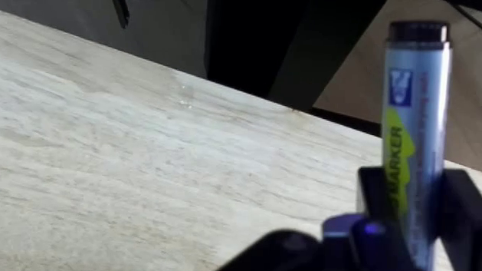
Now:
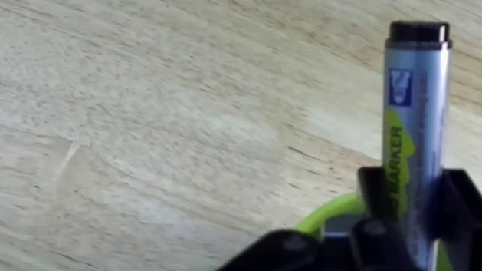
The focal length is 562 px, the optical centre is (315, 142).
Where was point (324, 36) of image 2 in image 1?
[228, 186]
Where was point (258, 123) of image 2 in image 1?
[180, 262]
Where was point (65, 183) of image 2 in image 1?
out of view
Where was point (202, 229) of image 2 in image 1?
out of view
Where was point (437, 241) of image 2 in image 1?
moved
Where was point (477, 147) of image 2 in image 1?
hidden
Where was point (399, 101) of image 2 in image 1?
moved
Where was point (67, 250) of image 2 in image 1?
out of view
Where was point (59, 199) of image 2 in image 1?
out of view
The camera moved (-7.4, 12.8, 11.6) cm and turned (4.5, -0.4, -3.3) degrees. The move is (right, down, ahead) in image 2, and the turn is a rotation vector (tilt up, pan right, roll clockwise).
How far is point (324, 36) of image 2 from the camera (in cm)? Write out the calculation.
In image 1: (228, 186)
Lens distortion: small
Corrected for the turn = (228, 186) rotated by (-4.5, 0.4, 3.3) degrees = (228, 226)
Disparity in y = 226 - 36 = 190 px
Pixels from centre = 226 - 142 = 84 px
Depth = (focal length * move down - pixels from centre * move ahead) / disparity = (562 * 12.8 - 84 * 11.6) / 190 = (7193.6 - 974.4) / 190 = 6219.2 / 190 = 32.7 cm
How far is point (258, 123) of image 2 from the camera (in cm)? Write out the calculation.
In image 1: (180, 262)
Lens distortion: small
Corrected for the turn = (180, 262) rotated by (-4.5, 0.4, 3.3) degrees = (173, 301)
Disparity in y = 301 - 123 = 178 px
Pixels from centre = 301 - 142 = 159 px
Depth = (focal length * move down - pixels from centre * move ahead) / disparity = (562 * 12.8 - 159 * 11.6) / 178 = (7193.6 - 1844.4) / 178 = 5349.2 / 178 = 30.1 cm
